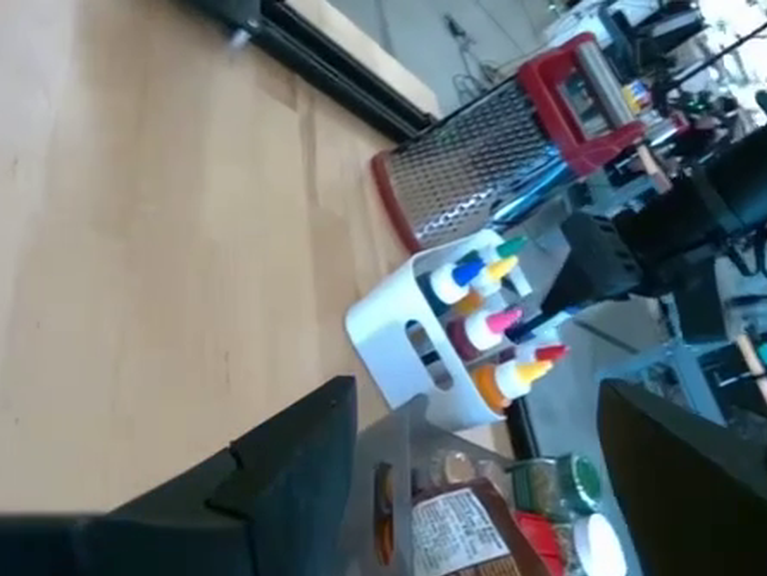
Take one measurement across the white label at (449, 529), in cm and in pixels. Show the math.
Physical size ~ 4.0 cm
Opposite edges: (438, 498), (463, 568)
Size in the image = sqrt((463 - 438)**2 + (568 - 498)**2) = 74 px
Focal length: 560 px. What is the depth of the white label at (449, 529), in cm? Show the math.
Distance from the camera = focal length * physical size / size in the image = 560 * 4.0 / 74 = 30.3 cm
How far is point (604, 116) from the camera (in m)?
0.514
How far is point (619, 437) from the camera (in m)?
0.096
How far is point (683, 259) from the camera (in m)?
0.385
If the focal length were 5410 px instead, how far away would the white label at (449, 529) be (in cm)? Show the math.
Distance from the camera = focal length * physical size / size in the image = 5410 * 4.0 / 74 = 292.4 cm
